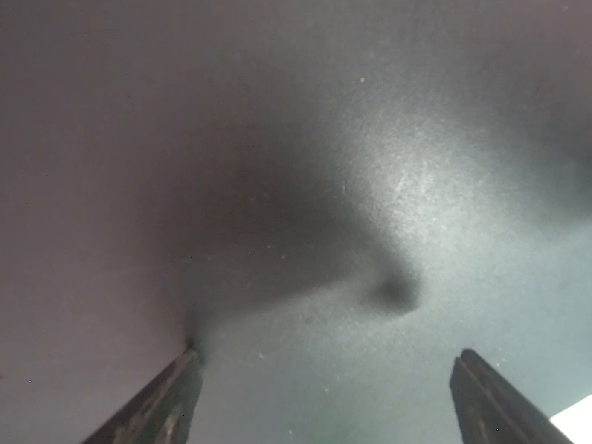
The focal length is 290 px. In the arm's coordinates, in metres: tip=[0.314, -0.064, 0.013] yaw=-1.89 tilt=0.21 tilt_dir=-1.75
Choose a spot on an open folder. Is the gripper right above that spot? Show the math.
Open folder: at (104, 124)
Spot straight below the gripper: (317, 337)
Error right in the image ~ -0.046 m
Error up in the image ~ 0.073 m
Image right, in the arm's axes = (cos(yaw), sin(yaw)) = (cos(-1.89), sin(-1.89)) = (-0.314, -0.949)
Image up, in the arm's axes = (-sin(yaw), cos(yaw)) = (0.949, -0.314)
Move = error right * image right + error up * image up = -0.046 * (-0.314, -0.949) + 0.073 * (0.949, -0.314) = (0.084, 0.021) m
Goal = tip + move = (0.314, -0.064) + (0.084, 0.021) = (0.398, -0.043) m
Length of the move = sqrt(0.084**2 + 0.021**2) = 0.087 m
Lined up (within 0.02 m)? 0.087 >= 0.02, so no
